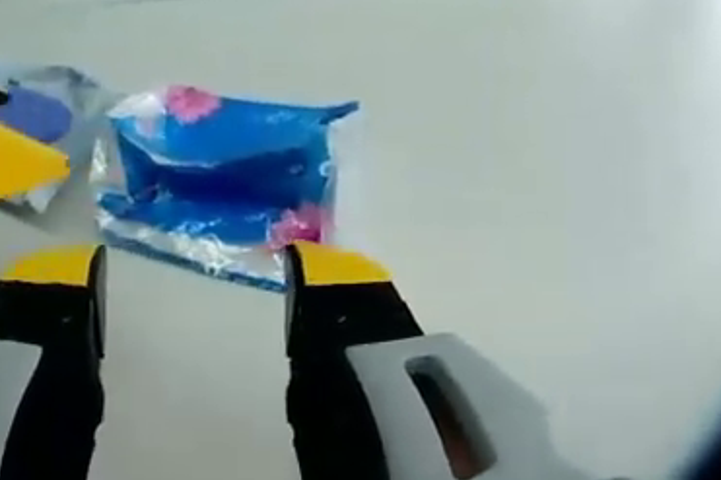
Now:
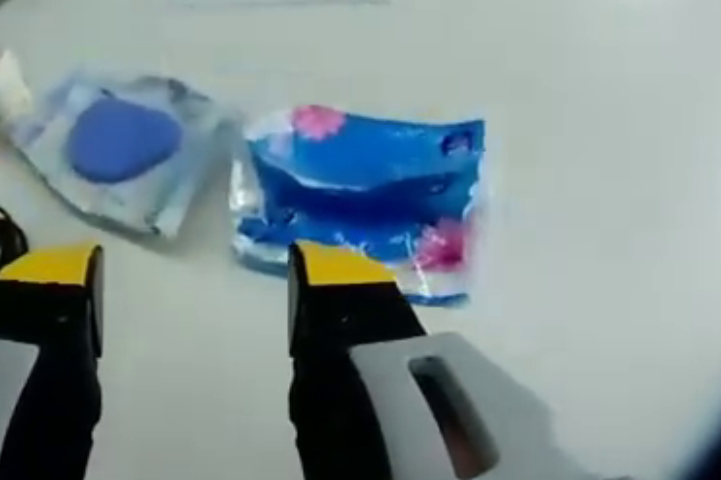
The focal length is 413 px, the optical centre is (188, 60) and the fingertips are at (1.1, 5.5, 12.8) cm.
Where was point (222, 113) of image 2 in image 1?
[105, 98]
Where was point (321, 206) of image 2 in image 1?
[182, 185]
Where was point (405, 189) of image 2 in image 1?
[260, 169]
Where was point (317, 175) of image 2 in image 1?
[172, 153]
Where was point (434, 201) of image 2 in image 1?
[294, 183]
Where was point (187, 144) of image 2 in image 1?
[74, 129]
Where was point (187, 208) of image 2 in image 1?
[60, 186]
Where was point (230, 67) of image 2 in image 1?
[129, 57]
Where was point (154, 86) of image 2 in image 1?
[56, 76]
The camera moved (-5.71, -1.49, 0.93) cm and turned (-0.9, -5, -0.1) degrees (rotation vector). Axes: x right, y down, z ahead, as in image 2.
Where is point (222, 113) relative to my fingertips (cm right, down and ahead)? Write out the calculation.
In image 1: (105, 98)
Lens distortion: small
With the camera's turn undone = (105, 98) rotated by (0.9, 5, 0.1) degrees = (142, 91)
Shift in x = 142 - 222 = -80 px
Pixels from centre = 142 - 188 = -46 px
Depth = (focal length * move right - pixels from centre * move ahead) / shift = (413 * (-5.71) - (-46) * 0.93) / (-80) = (-2358.23 - (-42.78)) / (-80) = -2315.45 / (-80) = 28.9 cm
Right of the camera = (x - centre x) * depth / focal length = (222 - 188) * 28.9 / 413 = 2.4 cm
Down from the camera = (y - centre y) * depth / focal length = (113 - 60) * 28.9 / 413 = 3.7 cm
Offset = (right, down, depth) - fingertips = (2.4, 3.7, 28.9) - (1.1, 5.5, 12.8) = (1.3, -1.8, 16.1) cm
Between the fingers? no
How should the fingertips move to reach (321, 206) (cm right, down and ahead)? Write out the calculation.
In image 1: (182, 185)
Lens distortion: too large to triangulate
Depth by eye: about 20.0 cm
Right of the camera: about 7.0 cm
Down from the camera: about 7.7 cm
Offset = (right, down, depth) - fingertips = (7.0, 7.7, 20.0) - (1.1, 5.5, 12.8) = (5.9, 2.2, 7.2) cm
Between the fingers? no
